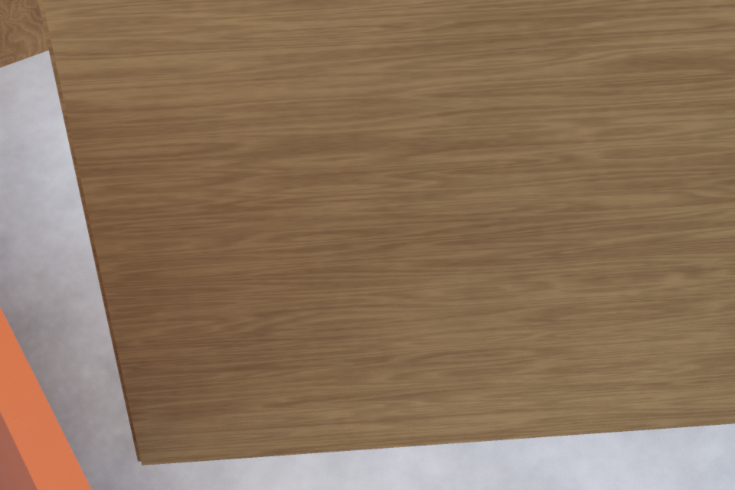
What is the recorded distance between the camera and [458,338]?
1.046m

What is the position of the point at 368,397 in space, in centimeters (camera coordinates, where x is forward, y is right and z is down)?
(109.3, 0.1, 10.6)

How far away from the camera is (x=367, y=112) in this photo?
871 millimetres

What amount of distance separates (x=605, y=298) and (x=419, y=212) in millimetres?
158

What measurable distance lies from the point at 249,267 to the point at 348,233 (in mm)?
67

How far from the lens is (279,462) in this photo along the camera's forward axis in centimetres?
114.0

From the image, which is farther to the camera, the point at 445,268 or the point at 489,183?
the point at 445,268

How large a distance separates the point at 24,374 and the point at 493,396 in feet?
1.556

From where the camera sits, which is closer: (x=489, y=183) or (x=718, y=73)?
(x=718, y=73)

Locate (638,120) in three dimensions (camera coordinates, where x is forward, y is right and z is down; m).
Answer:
(0.894, 0.154, -0.070)

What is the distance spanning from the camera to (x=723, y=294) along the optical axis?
1.033 metres

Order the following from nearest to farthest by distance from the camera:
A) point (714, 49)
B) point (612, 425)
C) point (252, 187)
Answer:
point (714, 49) → point (252, 187) → point (612, 425)

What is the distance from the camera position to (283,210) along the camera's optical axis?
0.930m

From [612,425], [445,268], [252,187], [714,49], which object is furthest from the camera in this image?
[612,425]

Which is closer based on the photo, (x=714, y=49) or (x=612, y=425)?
(x=714, y=49)

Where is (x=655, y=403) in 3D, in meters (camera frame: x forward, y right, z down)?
(1.130, 0.206, 0.114)

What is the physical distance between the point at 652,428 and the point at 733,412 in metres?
0.059

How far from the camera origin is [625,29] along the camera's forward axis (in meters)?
0.838

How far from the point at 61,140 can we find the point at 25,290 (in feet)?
0.524

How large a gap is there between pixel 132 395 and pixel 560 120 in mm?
365

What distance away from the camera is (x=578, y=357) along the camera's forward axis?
3.531 feet

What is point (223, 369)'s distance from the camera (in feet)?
3.453

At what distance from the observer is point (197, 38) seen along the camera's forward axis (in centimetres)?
81.8
